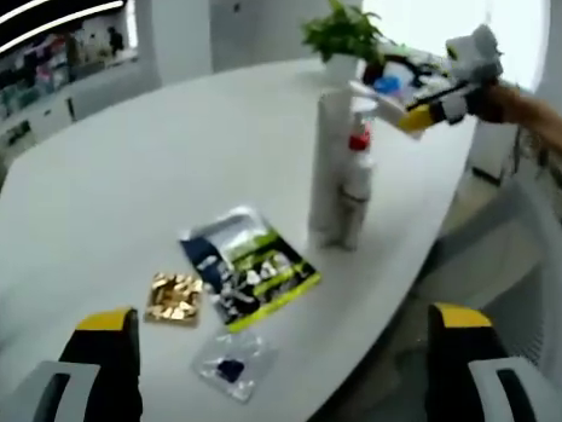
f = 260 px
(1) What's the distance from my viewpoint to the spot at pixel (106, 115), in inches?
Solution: 29.6 in
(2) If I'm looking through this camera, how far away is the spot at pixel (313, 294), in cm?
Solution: 26.6 cm
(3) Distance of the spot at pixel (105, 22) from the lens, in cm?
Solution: 253.3 cm
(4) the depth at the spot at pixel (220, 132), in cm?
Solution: 56.6 cm
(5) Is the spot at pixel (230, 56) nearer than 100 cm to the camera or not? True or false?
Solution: false
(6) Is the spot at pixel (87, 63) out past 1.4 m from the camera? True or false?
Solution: true
